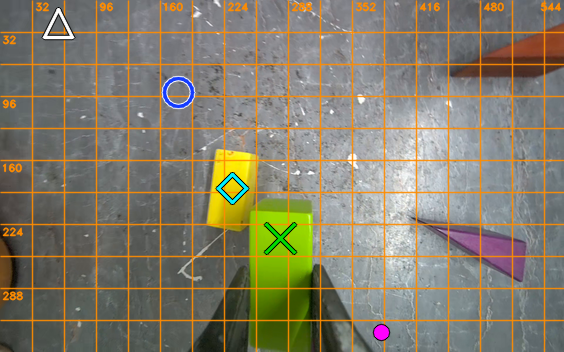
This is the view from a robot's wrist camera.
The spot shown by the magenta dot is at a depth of 166 millimetres.
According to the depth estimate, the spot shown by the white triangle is 217 millimetres from the camera.
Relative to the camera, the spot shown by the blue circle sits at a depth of 196 millimetres.
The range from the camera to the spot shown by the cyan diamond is 156 millimetres.
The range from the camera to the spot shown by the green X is 83 millimetres.
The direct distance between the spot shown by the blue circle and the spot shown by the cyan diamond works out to 114 millimetres.
